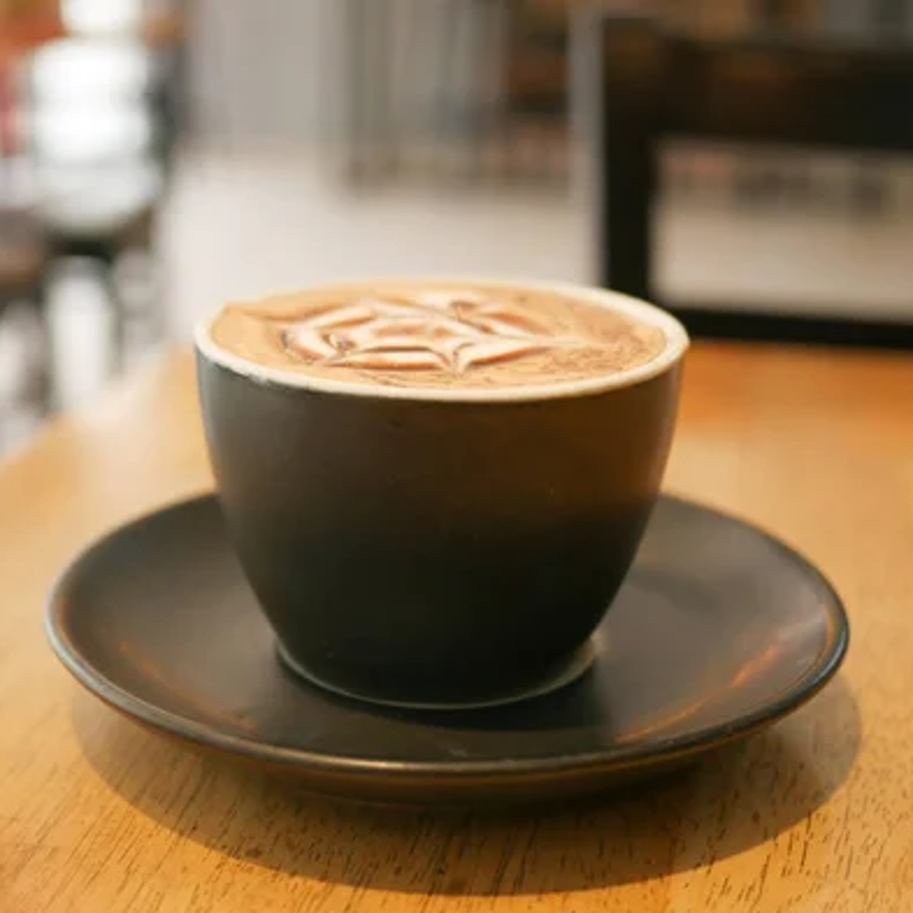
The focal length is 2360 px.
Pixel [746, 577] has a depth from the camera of 50.0 cm.
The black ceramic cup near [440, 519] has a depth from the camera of 43.2 cm.
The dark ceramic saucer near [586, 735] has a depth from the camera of 44.3 cm.
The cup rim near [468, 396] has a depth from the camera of 42.2 cm.
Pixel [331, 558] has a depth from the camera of 44.3 cm.
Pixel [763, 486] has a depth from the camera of 60.8 cm.
